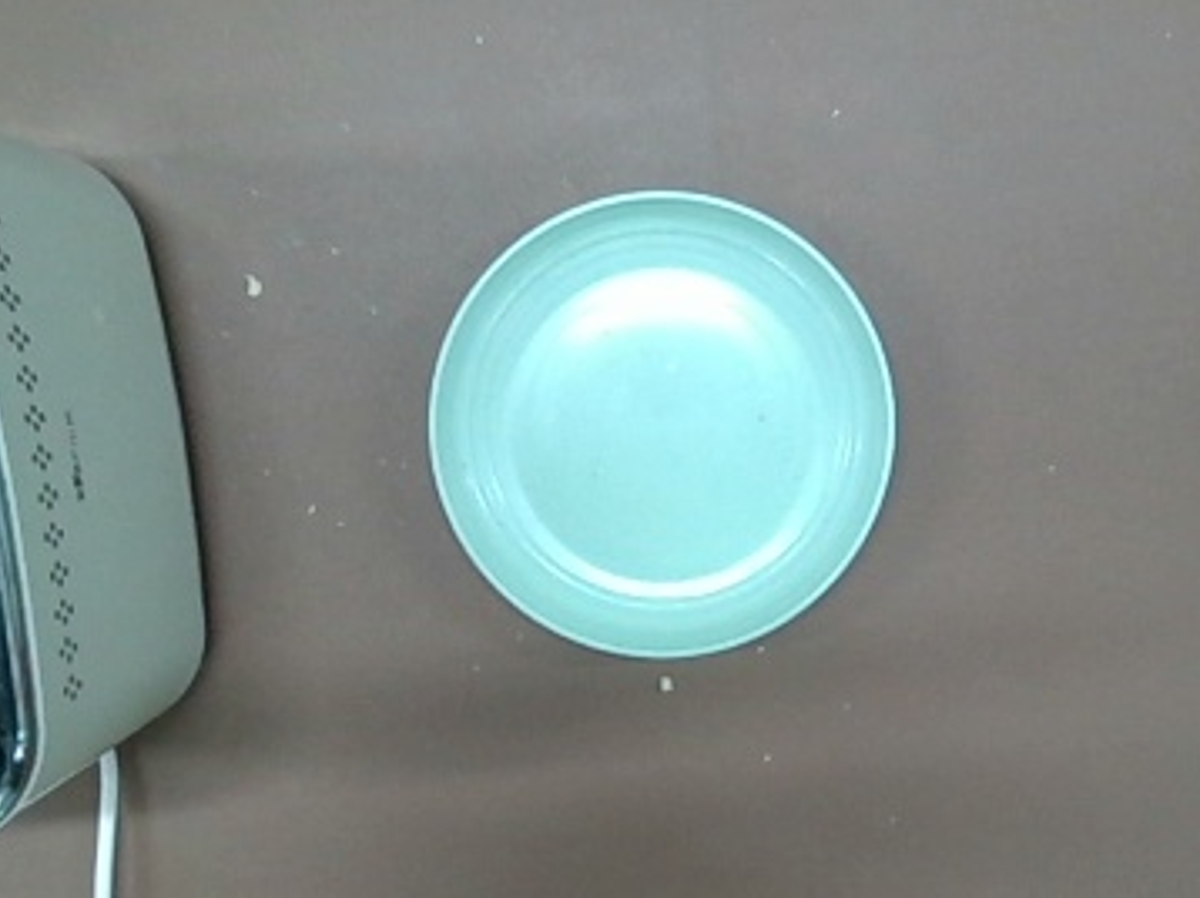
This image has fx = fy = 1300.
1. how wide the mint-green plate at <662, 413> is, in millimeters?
199
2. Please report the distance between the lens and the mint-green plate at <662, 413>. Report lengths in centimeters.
57.2
